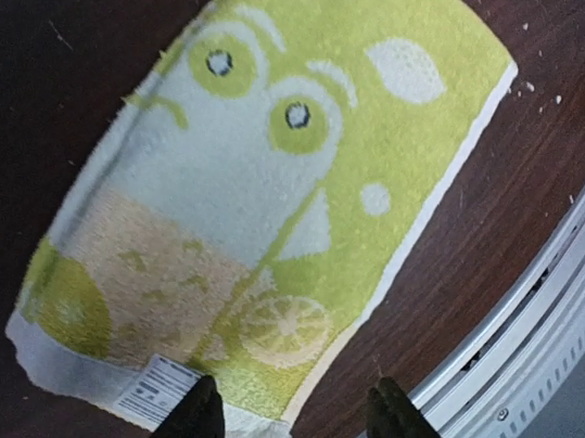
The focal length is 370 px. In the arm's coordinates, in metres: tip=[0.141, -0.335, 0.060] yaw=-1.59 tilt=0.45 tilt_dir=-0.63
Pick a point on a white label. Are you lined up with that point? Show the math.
White label: pixel (155, 393)
Spot straight below the gripper: (264, 335)
Offset right in the picture ≈ -0.046 m
Offset up in the picture ≈ -0.024 m
Picture right, in the arm's axes = (cos(yaw), sin(yaw)) = (cos(-1.59), sin(-1.59)) = (-0.019, -1.000)
Picture up, in the arm's axes = (-sin(yaw), cos(yaw)) = (1.000, -0.019)
Move = offset right · picture right + offset up · picture up = -0.046 · (-0.019, -1.000) + (-0.024) · (1.000, -0.019) = (-0.023, 0.046) m
Goal = tip + move = (0.141, -0.335) + (-0.023, 0.046) = (0.118, -0.289) m
Distance to move = √((-0.023)² + 0.046²) = 0.051 m
Lined up (within 0.02 m)? 0.051 ≥ 0.02, so no
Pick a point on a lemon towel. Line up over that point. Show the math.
Lemon towel: pixel (256, 195)
Spot straight below the gripper: (264, 335)
Offset right in the picture ≈ -0.003 m
Offset up in the picture ≈ 0.055 m
Picture right, in the arm's axes = (cos(yaw), sin(yaw)) = (cos(-1.59), sin(-1.59)) = (-0.019, -1.000)
Picture up, in the arm's axes = (-sin(yaw), cos(yaw)) = (1.000, -0.019)
Move = offset right · picture right + offset up · picture up = -0.003 · (-0.019, -1.000) + 0.055 · (1.000, -0.019) = (0.055, 0.002) m
Goal = tip + move = (0.141, -0.335) + (0.055, 0.002) = (0.196, -0.333) m
Distance to move = √(0.055² + 0.002²) = 0.055 m
Lined up to begin with (within 0.02 m)? 0.055 ≥ 0.02, so no
